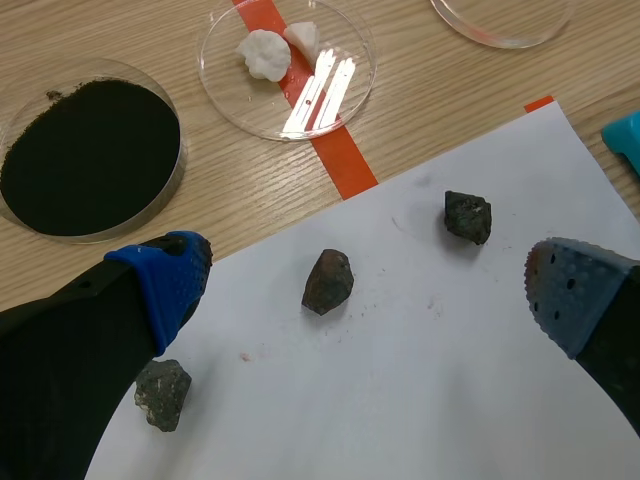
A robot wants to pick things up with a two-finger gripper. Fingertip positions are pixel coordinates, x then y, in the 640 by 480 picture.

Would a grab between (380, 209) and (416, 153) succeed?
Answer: No

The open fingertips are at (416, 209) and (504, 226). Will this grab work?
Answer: Yes

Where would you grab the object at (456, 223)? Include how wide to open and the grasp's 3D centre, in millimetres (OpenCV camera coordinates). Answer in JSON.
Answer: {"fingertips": [[428, 180], [492, 265]], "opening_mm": 51, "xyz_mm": [65, -12, 189]}

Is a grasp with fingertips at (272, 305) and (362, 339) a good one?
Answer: No

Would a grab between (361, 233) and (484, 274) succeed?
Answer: No

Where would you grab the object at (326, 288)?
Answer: [[285, 268], [374, 298]]

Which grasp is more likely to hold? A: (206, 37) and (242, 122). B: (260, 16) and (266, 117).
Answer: B

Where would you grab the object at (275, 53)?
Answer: [[245, 28], [288, 101]]

